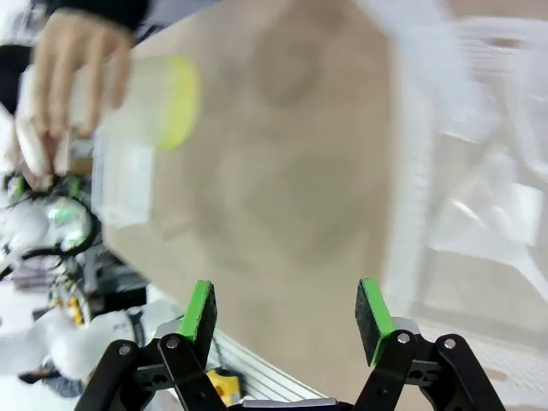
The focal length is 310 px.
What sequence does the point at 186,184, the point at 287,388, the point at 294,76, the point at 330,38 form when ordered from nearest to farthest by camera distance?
the point at 330,38 → the point at 294,76 → the point at 186,184 → the point at 287,388

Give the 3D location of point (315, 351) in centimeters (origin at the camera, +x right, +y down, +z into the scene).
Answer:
(5.3, 18.7, 38.1)

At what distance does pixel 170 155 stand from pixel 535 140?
1.930 feet

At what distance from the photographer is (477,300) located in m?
0.253

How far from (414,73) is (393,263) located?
0.206m

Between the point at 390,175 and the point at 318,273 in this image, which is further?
the point at 318,273

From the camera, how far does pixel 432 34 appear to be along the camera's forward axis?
26.3cm

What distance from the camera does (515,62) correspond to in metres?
0.211

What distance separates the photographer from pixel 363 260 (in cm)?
33.7

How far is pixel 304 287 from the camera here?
0.390m

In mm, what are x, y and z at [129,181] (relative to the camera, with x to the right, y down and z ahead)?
(-322, -64, 627)

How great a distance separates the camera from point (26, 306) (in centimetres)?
300.2

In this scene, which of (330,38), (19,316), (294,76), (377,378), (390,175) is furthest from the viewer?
(19,316)

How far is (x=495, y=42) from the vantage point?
8.71 inches

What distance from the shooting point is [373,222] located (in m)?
0.327

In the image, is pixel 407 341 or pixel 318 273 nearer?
pixel 407 341

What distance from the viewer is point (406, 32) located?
0.926 ft

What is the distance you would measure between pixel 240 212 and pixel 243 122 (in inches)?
5.30

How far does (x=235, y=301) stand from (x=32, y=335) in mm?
588

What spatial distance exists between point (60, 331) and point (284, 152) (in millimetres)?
703

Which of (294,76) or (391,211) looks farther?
(294,76)

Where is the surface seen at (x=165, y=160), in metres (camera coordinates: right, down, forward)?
(-0.224, -0.102, 0.595)

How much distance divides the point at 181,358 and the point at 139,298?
99.87 inches
